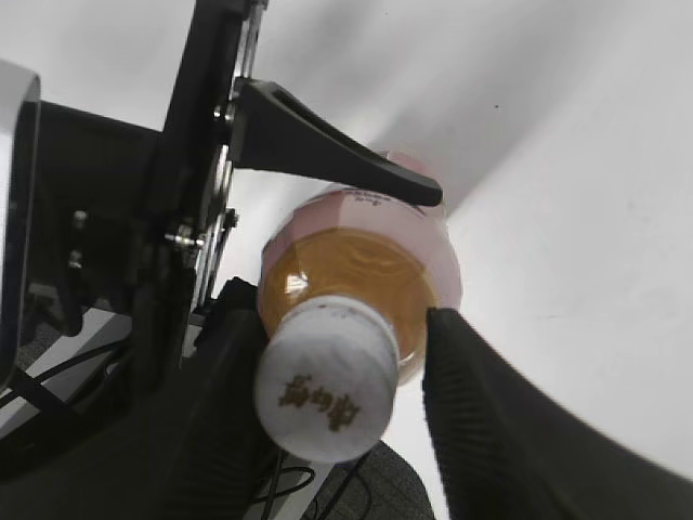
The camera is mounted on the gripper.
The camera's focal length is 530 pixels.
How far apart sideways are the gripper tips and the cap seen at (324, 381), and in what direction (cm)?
0.4 cm to the left
